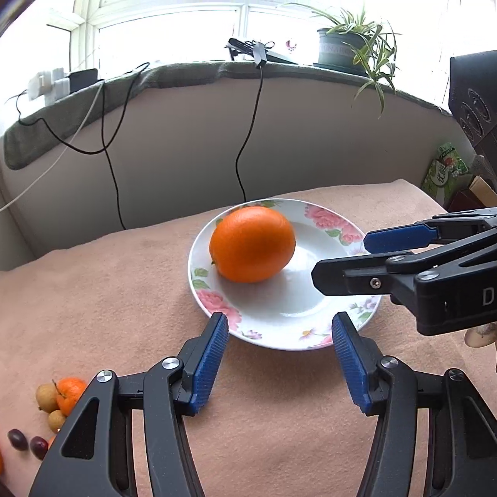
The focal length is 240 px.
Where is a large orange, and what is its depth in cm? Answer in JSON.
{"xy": [253, 242], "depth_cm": 18.2}
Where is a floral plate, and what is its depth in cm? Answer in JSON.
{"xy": [281, 312], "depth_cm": 20.1}
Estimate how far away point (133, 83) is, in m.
0.229
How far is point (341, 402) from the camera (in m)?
0.150
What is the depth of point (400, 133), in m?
0.529
